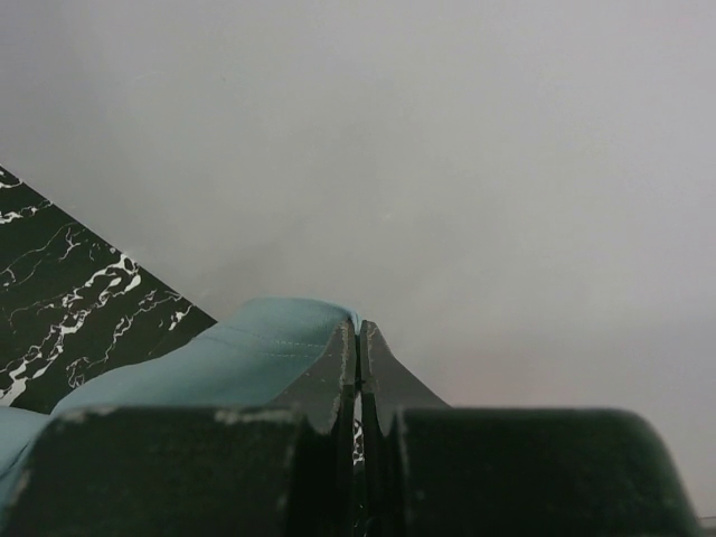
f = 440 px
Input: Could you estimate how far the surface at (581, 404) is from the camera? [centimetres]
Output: 40.8 cm
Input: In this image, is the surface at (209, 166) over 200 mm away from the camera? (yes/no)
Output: yes
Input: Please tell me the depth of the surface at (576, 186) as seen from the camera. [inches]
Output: 11.2 in
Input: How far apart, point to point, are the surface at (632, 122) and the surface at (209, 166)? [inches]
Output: 12.5 in
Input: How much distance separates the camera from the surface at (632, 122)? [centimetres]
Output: 25.1 cm
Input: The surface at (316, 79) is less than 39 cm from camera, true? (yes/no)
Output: yes
